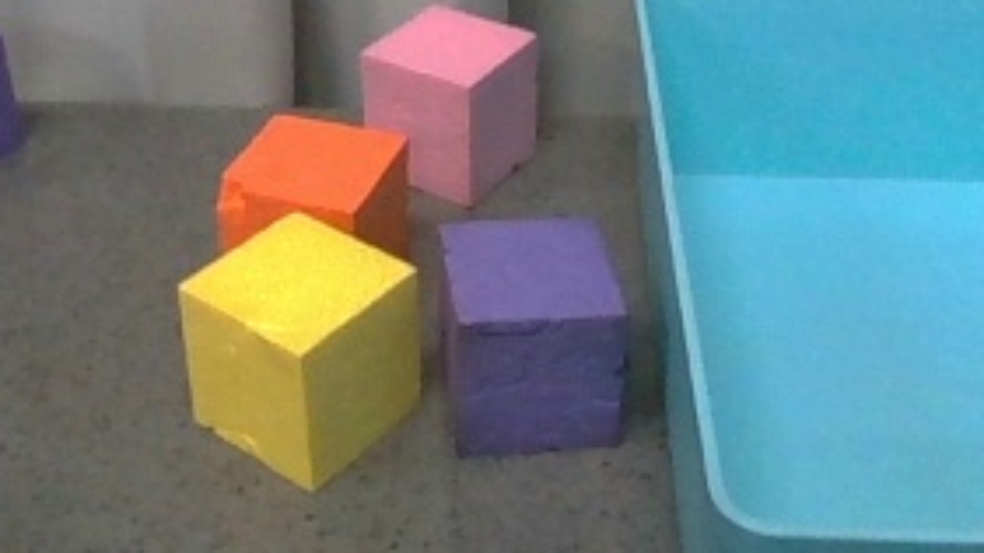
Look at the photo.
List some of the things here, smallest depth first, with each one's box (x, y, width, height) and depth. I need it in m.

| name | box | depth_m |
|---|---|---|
| yellow cube | [179, 214, 241, 276] | 0.451 |
| purple cube | [441, 217, 189, 238] | 0.465 |
| orange cube | [217, 112, 193, 147] | 0.535 |
| pink cube | [361, 7, 178, 199] | 0.609 |

